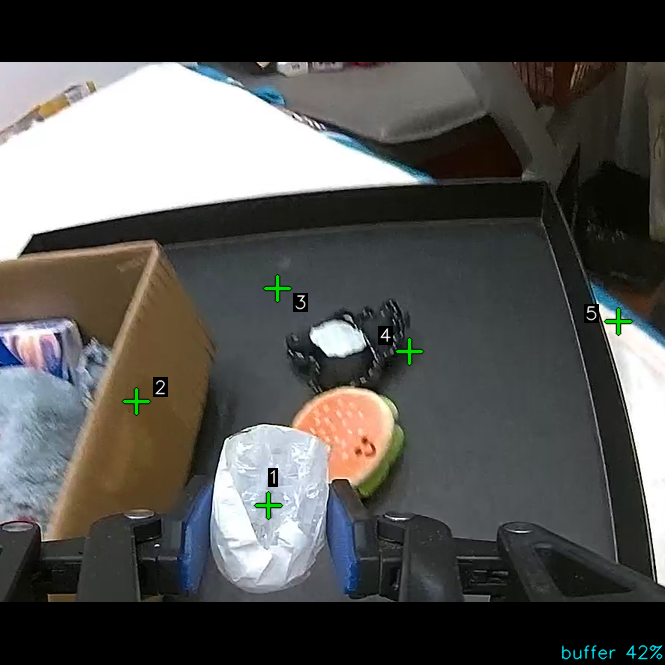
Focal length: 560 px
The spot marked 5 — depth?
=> Judging by eye, the spot marked 5 is 31.2 cm from the camera.
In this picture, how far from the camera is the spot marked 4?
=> The estimated depth of the spot marked 4 from the camera is 32.4 cm.
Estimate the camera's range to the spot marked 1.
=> From the lens, the spot marked 1 is about 12.2 cm away.
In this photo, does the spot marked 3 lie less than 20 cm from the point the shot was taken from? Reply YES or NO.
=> NO
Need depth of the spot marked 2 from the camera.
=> Judging by eye, the spot marked 2 is 22.5 cm from the camera.
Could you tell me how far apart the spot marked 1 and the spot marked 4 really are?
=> The distance from the spot marked 1 to the spot marked 4 is 21.2 cm.
